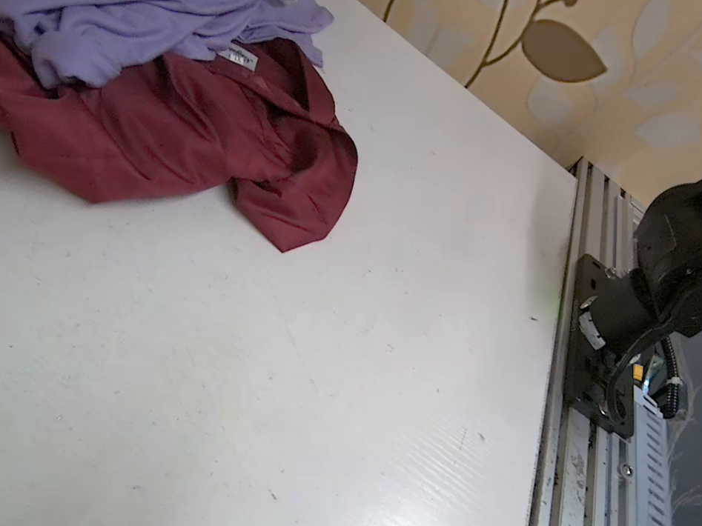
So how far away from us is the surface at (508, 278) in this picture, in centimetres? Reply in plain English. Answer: Along the camera's viewing axis, the surface at (508, 278) is 46.1 centimetres out.
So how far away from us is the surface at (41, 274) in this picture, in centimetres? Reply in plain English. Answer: Along the camera's viewing axis, the surface at (41, 274) is 28.4 centimetres out.
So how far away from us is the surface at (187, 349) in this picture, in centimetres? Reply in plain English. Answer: Along the camera's viewing axis, the surface at (187, 349) is 29.1 centimetres out.
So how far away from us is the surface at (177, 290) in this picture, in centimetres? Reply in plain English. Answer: Along the camera's viewing axis, the surface at (177, 290) is 31.1 centimetres out.
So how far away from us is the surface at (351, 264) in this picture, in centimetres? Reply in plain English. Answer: Along the camera's viewing axis, the surface at (351, 264) is 38.5 centimetres out.
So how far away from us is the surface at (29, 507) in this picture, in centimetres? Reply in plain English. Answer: Along the camera's viewing axis, the surface at (29, 507) is 21.8 centimetres out.
